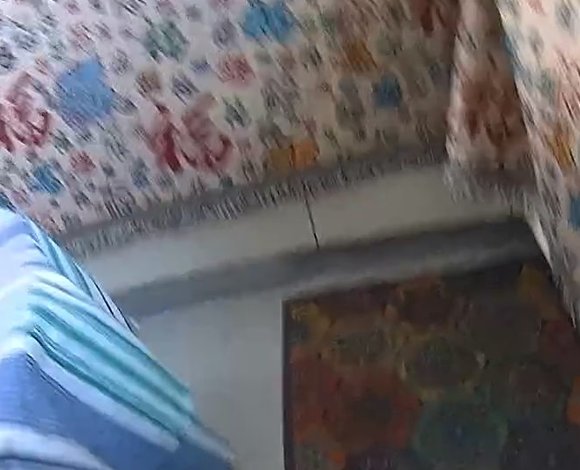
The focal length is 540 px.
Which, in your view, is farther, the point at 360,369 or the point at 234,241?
the point at 234,241

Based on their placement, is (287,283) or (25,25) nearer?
(25,25)

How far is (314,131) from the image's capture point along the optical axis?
0.752m

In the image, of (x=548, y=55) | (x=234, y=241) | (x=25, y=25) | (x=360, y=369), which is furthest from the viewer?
(x=234, y=241)

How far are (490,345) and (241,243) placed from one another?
16.66 inches

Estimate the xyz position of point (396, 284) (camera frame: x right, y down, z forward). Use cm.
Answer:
(18.2, 8.5, 91.7)

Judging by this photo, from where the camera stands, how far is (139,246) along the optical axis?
87.9 centimetres

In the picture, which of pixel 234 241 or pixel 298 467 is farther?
pixel 234 241

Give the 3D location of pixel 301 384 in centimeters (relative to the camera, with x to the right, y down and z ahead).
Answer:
(1.4, 22.2, 79.3)

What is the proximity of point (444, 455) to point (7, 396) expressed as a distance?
1.794ft

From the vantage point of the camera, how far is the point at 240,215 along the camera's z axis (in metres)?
0.845

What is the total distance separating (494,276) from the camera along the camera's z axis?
2.883 feet

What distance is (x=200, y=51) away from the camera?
0.686 metres

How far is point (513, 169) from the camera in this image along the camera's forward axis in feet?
2.278

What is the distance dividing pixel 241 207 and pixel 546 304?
50.6 centimetres

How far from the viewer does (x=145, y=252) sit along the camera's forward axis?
88.7 cm

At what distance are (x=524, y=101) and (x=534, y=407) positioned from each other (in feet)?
1.341

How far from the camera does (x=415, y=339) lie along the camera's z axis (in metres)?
0.806

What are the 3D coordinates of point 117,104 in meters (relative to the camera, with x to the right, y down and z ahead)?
(-0.244, -0.190, 0.721)

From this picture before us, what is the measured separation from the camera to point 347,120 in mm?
743

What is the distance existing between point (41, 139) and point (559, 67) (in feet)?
2.213

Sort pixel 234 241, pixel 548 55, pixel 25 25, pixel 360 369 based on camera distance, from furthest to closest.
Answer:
1. pixel 234 241
2. pixel 360 369
3. pixel 25 25
4. pixel 548 55

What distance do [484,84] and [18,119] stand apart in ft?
2.088
